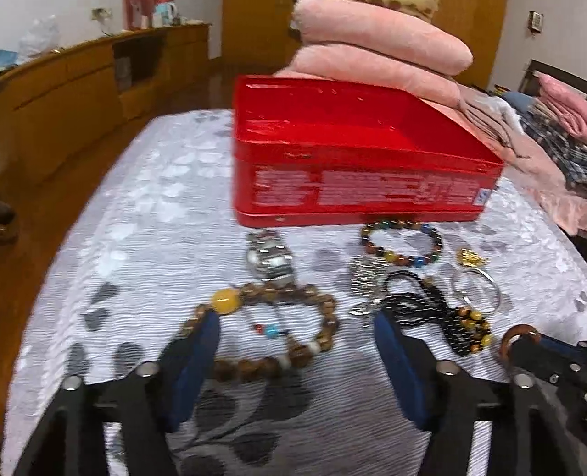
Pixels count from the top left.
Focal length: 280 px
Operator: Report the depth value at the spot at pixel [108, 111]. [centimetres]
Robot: 130.3 centimetres or so.
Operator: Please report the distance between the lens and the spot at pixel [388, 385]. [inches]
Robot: That's 5.0 inches.
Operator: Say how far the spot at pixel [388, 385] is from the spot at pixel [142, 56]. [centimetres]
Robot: Estimated: 241.3 centimetres.
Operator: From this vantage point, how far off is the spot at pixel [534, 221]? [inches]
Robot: The spot at pixel [534, 221] sits about 10.3 inches away.
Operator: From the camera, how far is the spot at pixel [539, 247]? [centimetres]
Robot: 22.5 centimetres, roughly.
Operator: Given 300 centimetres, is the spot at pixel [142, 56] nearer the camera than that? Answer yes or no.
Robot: yes
